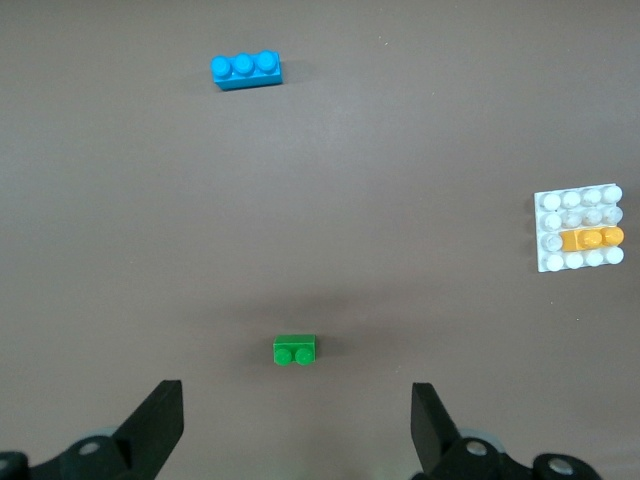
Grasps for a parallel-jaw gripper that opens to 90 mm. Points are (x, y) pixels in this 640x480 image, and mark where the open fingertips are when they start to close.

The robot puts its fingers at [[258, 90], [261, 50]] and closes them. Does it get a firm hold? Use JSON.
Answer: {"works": true}

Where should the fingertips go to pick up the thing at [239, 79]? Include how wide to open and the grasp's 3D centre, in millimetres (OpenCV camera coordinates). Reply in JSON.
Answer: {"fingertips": [[236, 45], [243, 98]], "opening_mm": 74, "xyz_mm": [-119, -246, 551]}

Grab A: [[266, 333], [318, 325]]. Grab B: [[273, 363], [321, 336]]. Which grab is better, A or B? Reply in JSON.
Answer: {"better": "B", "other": "misses"}

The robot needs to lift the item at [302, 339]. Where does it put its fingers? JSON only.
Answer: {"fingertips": [[269, 352], [321, 344]]}

